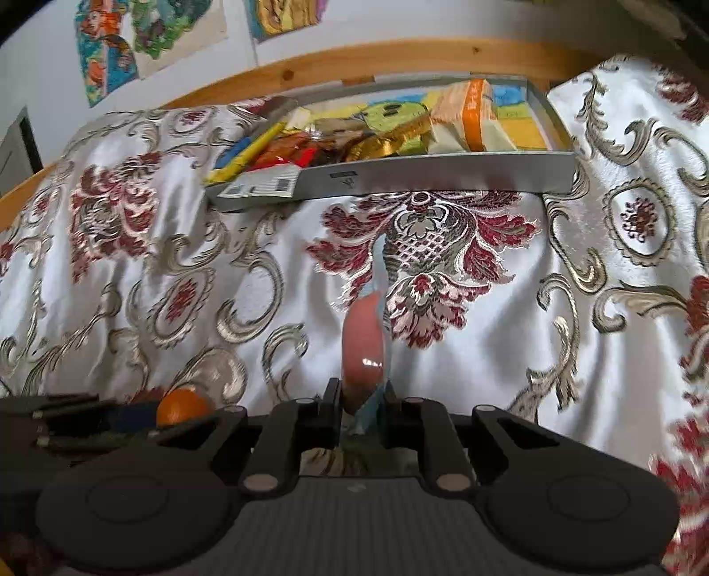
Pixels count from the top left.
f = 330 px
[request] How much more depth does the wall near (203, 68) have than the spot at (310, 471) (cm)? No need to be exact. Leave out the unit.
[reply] 32
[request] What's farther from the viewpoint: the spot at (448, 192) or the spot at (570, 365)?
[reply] spot at (448, 192)
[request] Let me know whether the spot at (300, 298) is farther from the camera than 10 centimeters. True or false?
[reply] true
